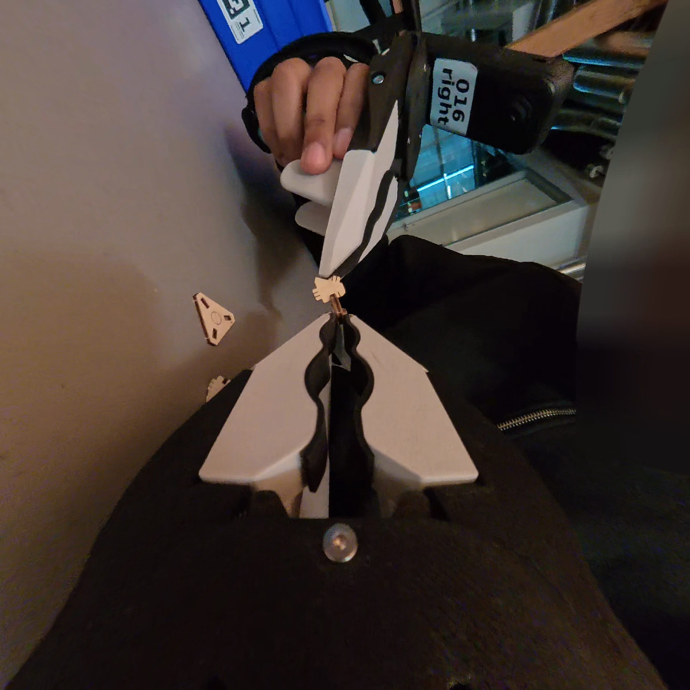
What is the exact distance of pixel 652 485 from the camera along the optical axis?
0.218 m

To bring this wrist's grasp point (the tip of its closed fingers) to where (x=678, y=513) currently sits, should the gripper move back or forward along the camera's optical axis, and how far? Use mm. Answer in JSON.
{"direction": "forward", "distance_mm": 54}

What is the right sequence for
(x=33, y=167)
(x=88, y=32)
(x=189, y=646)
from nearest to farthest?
(x=189, y=646) < (x=33, y=167) < (x=88, y=32)

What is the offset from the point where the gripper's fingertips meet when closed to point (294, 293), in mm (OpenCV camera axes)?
(-50, -37, 133)

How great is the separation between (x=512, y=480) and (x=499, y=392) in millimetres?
252

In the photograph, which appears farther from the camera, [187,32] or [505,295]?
[505,295]

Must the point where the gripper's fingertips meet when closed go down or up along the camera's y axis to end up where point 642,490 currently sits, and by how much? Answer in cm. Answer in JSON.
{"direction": "down", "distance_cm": 12.4}

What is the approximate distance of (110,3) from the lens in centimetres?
16.0

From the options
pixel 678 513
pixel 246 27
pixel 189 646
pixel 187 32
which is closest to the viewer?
pixel 189 646

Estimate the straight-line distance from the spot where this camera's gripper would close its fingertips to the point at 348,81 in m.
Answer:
0.135

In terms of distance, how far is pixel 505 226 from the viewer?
2869 mm

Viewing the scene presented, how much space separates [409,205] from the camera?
4.739 meters

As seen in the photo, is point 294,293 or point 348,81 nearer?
point 348,81

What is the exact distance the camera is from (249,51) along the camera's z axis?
0.940 feet

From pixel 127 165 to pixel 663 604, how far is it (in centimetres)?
41.1

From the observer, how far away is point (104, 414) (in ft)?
0.331

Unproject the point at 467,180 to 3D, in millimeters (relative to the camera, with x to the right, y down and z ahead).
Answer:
(2039, -2739, 4823)

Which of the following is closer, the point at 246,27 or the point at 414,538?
the point at 414,538

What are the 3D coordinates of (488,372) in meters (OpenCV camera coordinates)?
(0.147, 0.029, 0.298)

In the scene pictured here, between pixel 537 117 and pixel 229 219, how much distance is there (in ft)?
0.679

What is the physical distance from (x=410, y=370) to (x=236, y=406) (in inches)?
2.17

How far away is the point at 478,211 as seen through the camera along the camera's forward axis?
11.187 feet

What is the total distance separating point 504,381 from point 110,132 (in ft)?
1.115

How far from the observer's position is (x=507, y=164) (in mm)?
4278

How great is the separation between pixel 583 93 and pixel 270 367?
3894 mm

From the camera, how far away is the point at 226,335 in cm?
17.4

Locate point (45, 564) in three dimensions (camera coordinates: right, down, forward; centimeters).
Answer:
(-8.0, 5.9, 7.8)
